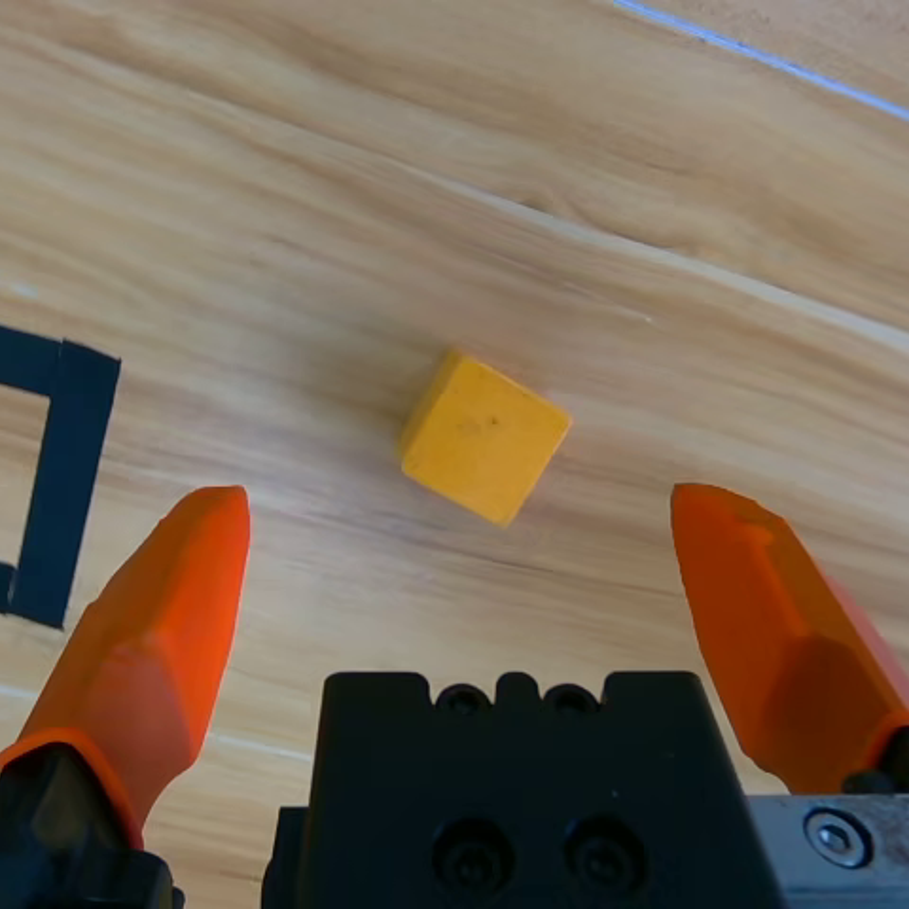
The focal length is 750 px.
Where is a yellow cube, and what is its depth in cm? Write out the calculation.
Position in the image: (480, 436)
Opposite edges: (445, 497), (513, 381)
Apparent size = √((513 − 445)² + (497 − 381)²) = 134 px
Actual size ≈ 4.0 cm
Distance = focal length × actual size ÷ apparent size = 750 × 4.0 ÷ 134 = 22.4 cm
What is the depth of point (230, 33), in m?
0.225
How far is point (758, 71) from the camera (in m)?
0.239
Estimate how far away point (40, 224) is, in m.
0.234
